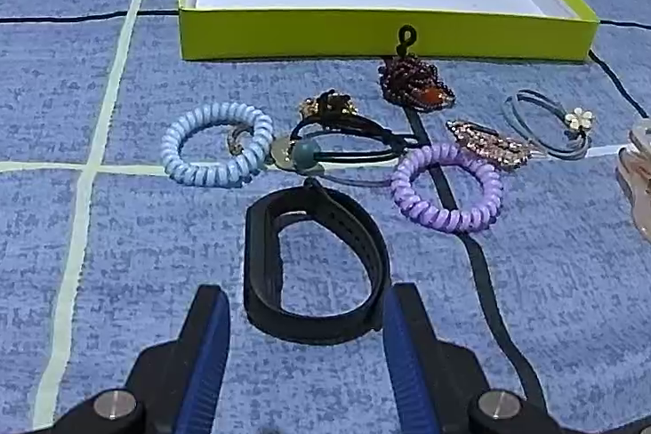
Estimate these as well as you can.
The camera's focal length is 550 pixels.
<question>Set the gripper width for the black wristband seen at (333, 212): how wide is it, in cm? Roughly is fine.</question>
<answer>5 cm</answer>
<question>What's the camera depth reading for the blue bedspread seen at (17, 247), in cm? Roughly is fine.</question>
<answer>21 cm</answer>
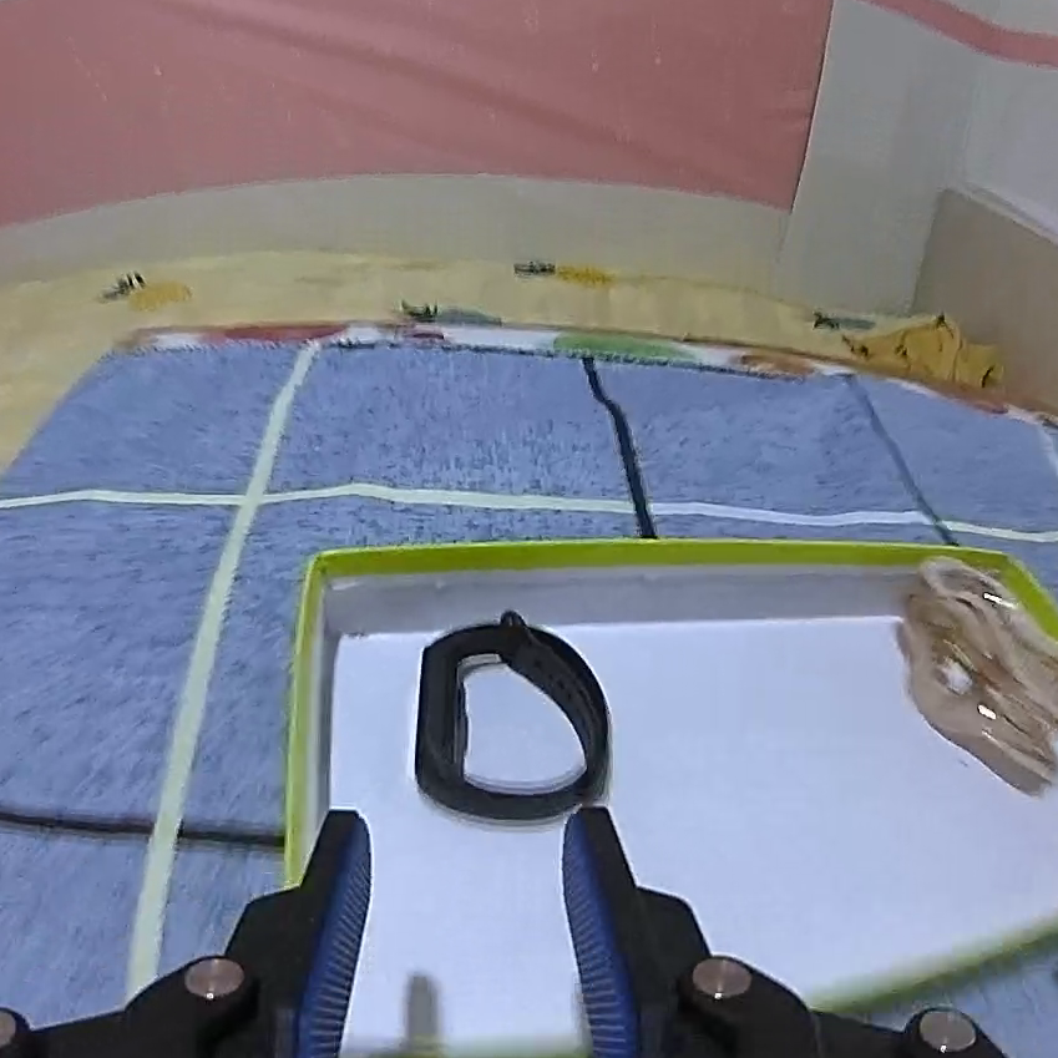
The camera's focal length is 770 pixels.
<question>What's the camera depth reading for the blue bedspread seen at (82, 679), in cm? Roughly is fine.</question>
<answer>23 cm</answer>
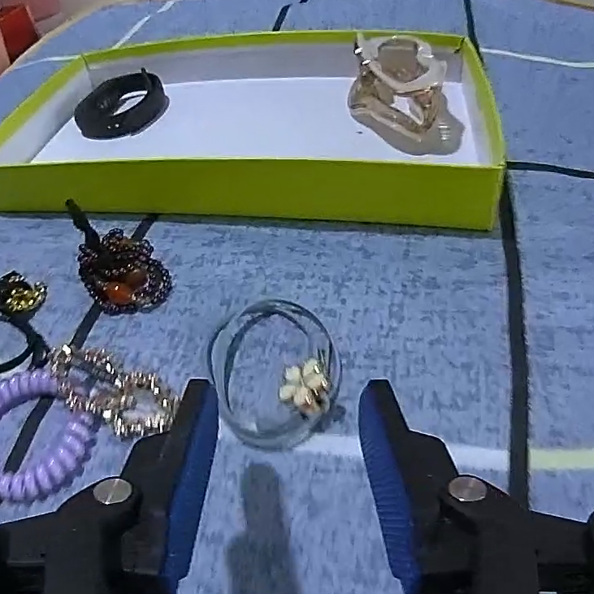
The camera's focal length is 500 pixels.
<question>What's the camera depth reading for the black wristband seen at (95, 114), in cm? Roughly is fine.</question>
<answer>30 cm</answer>
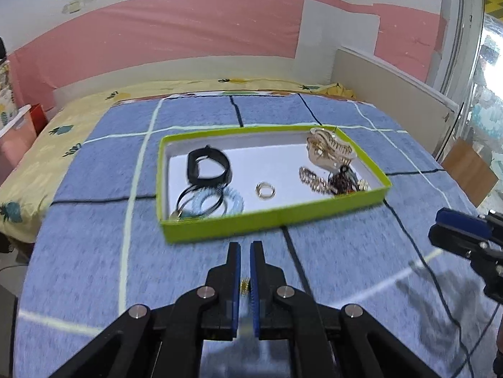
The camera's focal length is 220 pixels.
<question>What's the camera depth reading for the lime-green shallow cardboard tray, in cm? Roughly is fine.</question>
<answer>19 cm</answer>
